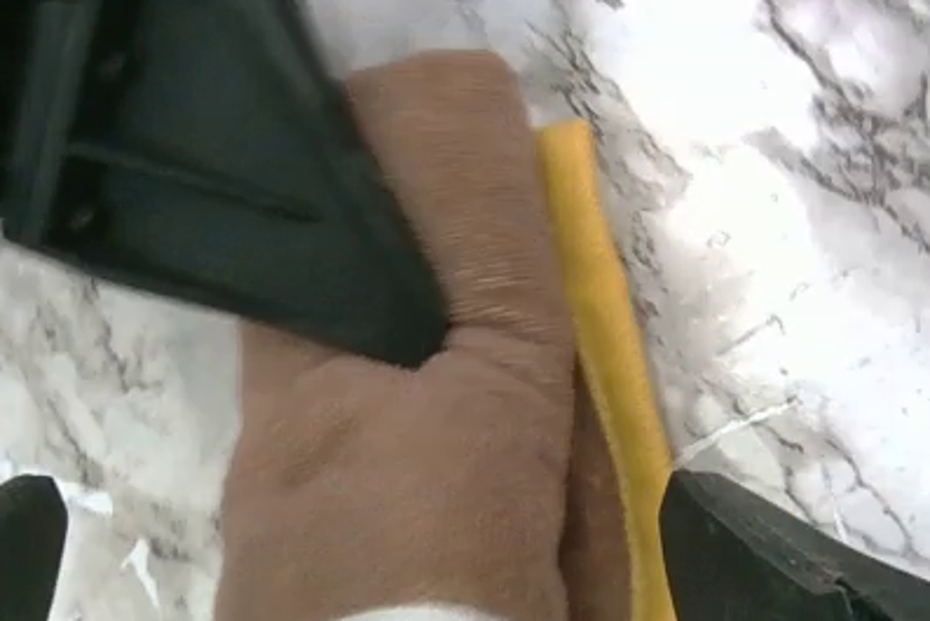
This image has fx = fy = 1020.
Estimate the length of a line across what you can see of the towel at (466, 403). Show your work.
True size ≈ 8.1 cm
Opposite edges: (245, 420), (649, 389)
Size in pixels = √((649 − 245)² + (420 − 389)²) = 405 px
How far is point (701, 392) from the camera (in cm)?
21.7
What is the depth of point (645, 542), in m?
0.20
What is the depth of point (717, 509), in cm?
12.5
